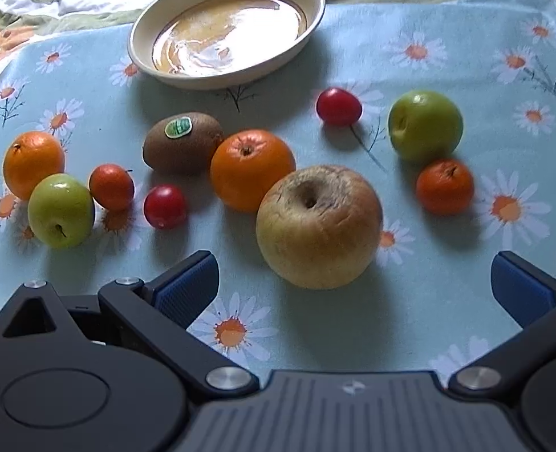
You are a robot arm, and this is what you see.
Input: Camera distance of the surface at x=331, y=259? Answer in centimetres.
Output: 22.1 centimetres
Input: Depth reading at the surface at x=475, y=253? Answer in centimetres.
Output: 25.9 centimetres
Input: the surface at x=109, y=81 further from lens than the surface at x=525, y=140
Output: Yes
Input: How far away does the surface at x=183, y=132 sit from the point where this was shot? Answer in centimetres.
Output: 30.2 centimetres
Input: please estimate depth for the surface at x=438, y=190
Answer in centimetres.
Output: 26.0 centimetres
Input: What's the distance from my viewpoint to the surface at x=418, y=345? Answer in centimetres.
Output: 23.7 centimetres
Input: Not the pixel distance, the real one: how far is the surface at x=183, y=132 from the surface at x=418, y=345? Answer in centimetres.
Output: 21.6 centimetres
